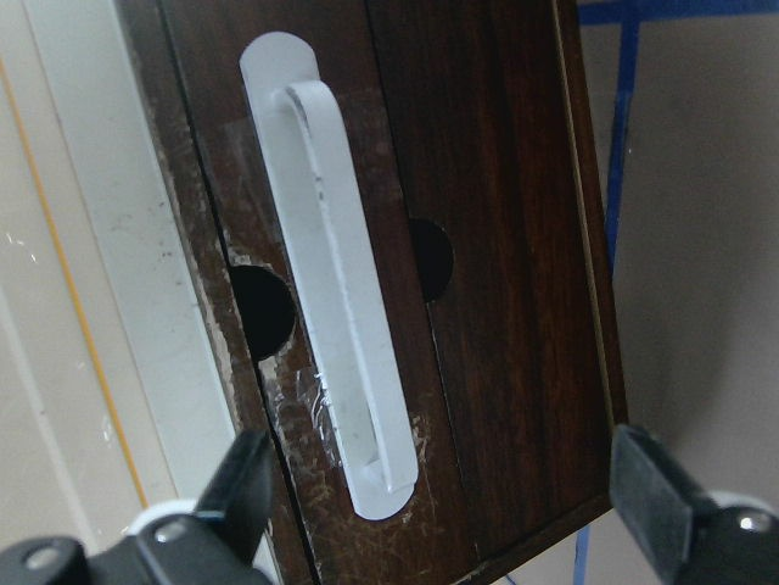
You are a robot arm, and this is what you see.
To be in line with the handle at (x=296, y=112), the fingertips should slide 5 cm left.
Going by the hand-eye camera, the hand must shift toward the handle up.
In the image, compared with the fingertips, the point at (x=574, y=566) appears lower.
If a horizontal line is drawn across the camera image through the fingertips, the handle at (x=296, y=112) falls above it.
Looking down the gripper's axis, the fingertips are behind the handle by 5 cm.
